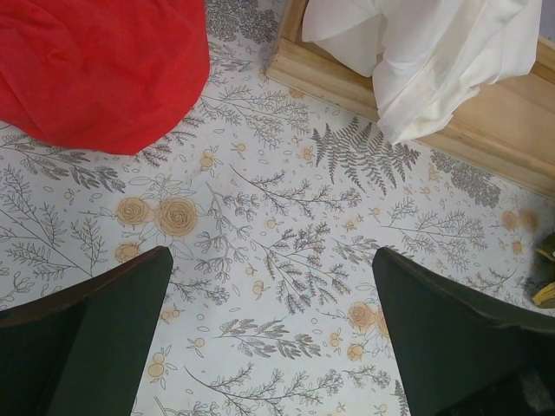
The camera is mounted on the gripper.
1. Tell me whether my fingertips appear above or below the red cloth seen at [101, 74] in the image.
below
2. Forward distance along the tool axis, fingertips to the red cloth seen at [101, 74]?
8.2 inches
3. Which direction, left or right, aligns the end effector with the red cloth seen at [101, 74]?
left
